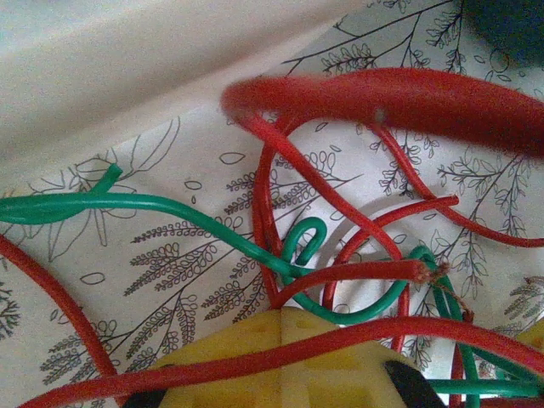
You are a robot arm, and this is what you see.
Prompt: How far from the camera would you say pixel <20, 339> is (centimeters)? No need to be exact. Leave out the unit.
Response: 8

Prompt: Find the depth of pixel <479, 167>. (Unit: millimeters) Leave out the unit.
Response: 118

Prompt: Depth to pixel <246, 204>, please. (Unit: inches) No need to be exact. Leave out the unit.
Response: 4

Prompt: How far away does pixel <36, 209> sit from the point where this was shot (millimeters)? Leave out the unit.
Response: 78

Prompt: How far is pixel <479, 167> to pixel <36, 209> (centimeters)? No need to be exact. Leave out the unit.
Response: 14

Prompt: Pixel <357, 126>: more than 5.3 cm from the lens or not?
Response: yep

